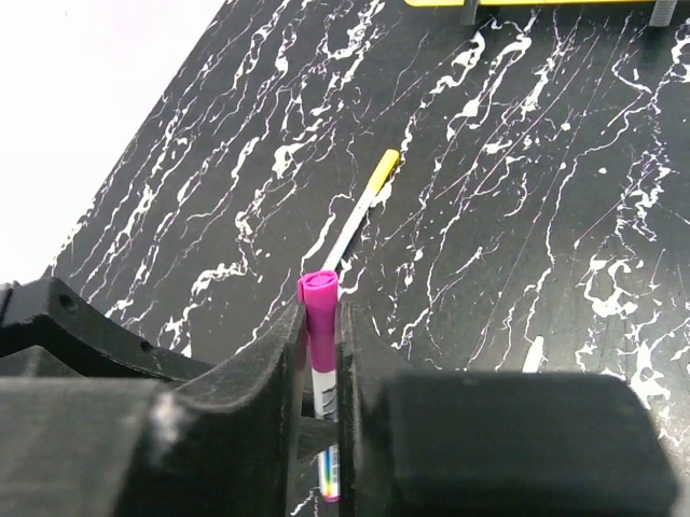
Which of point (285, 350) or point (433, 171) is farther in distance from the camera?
point (433, 171)

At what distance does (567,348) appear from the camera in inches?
10.70

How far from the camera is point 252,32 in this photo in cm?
54.5

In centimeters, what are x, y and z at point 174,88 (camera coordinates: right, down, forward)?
(-23.1, -23.4, 56.6)

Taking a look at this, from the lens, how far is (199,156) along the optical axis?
1.610ft

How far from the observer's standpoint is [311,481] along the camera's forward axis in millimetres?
303

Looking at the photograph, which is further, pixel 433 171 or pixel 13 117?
pixel 13 117

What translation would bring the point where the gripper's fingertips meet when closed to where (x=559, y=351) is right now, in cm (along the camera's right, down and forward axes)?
(14.6, 4.1, 12.4)

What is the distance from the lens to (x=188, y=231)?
45.1cm

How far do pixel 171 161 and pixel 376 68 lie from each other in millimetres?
263

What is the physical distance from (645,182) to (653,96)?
0.074 m

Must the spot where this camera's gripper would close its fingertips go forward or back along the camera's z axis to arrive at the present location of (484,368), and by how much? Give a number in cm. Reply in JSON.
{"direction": "forward", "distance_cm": 13.8}

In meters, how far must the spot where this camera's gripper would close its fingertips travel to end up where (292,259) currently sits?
0.238

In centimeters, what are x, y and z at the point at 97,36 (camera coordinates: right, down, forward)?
(-30.4, -27.8, 51.4)

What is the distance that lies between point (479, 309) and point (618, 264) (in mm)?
95

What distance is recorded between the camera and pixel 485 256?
1.035 feet

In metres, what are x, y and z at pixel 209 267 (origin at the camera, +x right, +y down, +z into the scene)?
(-0.134, 0.005, 0.419)

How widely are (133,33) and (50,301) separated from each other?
0.555 m

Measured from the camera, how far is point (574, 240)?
29.5 centimetres

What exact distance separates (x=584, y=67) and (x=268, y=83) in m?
0.325

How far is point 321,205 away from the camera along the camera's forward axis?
39.4 cm

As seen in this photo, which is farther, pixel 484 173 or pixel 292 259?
pixel 292 259

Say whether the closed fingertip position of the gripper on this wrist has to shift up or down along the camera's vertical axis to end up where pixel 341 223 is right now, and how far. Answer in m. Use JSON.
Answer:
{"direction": "up", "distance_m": 0.051}

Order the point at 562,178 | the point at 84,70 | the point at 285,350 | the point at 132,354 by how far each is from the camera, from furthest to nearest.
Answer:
1. the point at 84,70
2. the point at 562,178
3. the point at 132,354
4. the point at 285,350

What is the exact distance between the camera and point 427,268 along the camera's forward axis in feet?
1.083

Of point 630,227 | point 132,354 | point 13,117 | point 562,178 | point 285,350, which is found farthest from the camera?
point 13,117

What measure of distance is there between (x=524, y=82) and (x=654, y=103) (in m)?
0.098
